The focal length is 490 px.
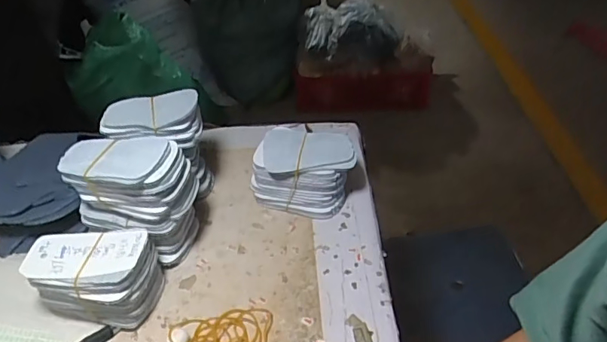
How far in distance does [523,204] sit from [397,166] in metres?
0.48

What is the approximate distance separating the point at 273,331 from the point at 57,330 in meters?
0.20

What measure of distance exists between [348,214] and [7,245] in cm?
36.7

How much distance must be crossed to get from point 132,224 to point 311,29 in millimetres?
1612

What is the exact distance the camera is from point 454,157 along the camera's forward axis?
1.86m

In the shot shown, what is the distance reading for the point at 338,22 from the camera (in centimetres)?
193.4

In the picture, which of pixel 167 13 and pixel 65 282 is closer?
pixel 65 282

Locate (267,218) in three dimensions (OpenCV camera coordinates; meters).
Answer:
(-0.039, 0.052, 0.539)

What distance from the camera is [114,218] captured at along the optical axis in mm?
466

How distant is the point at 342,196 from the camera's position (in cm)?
53.3

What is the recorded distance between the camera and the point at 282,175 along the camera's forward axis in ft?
1.68

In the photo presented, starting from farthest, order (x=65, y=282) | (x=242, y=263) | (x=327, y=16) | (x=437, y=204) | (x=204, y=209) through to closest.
(x=327, y=16) → (x=437, y=204) → (x=204, y=209) → (x=242, y=263) → (x=65, y=282)

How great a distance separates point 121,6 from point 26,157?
5.499ft

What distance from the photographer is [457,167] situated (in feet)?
5.95

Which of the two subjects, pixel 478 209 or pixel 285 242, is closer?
pixel 285 242

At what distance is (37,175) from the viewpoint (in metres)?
0.57

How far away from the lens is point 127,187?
0.43 meters

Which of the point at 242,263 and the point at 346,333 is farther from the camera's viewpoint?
the point at 242,263

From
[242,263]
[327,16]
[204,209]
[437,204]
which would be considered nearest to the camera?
[242,263]

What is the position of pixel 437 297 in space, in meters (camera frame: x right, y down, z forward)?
(0.227, 0.213, 0.827)

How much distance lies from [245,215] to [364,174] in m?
0.15

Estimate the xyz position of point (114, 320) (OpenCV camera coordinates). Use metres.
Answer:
(-0.168, 0.133, 0.436)

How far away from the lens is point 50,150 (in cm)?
63.4
